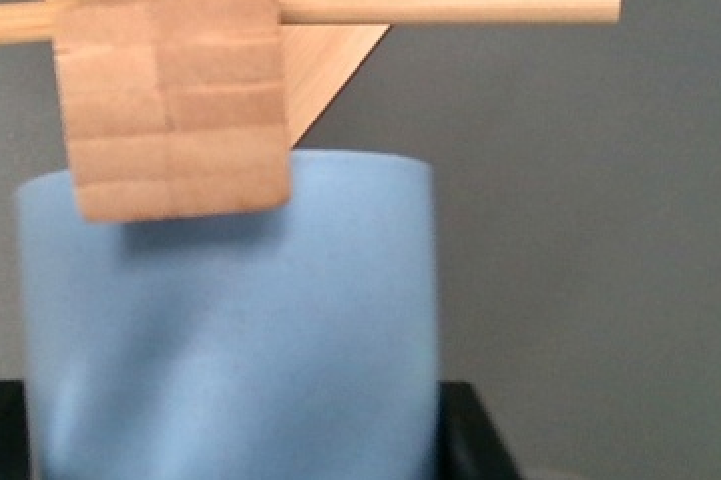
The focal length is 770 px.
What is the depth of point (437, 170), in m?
0.450
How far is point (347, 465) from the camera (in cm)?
11.7
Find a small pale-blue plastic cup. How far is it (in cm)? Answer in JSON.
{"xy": [232, 371], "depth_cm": 11.2}
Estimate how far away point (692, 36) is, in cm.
43.1
